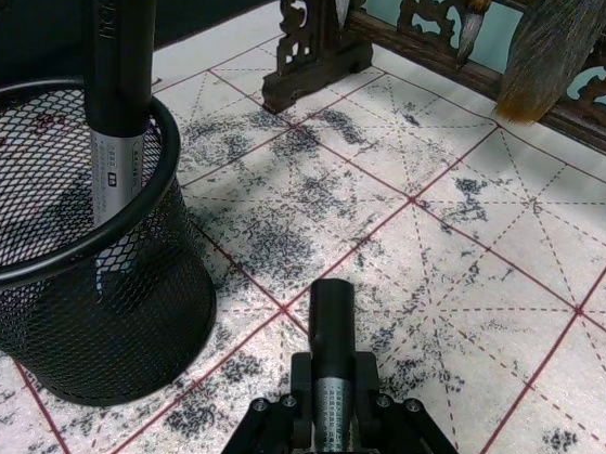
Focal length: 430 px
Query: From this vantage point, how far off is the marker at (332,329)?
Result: 6.4 in.
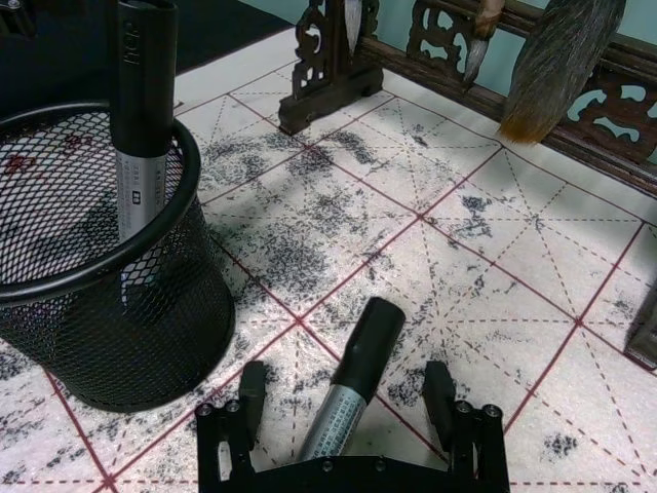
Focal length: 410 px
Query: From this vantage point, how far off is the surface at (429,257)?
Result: 8.6 in.
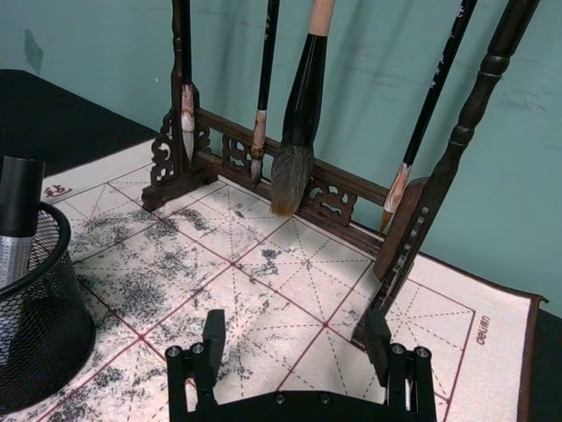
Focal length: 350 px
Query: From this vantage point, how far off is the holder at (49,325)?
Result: 7.3 in.
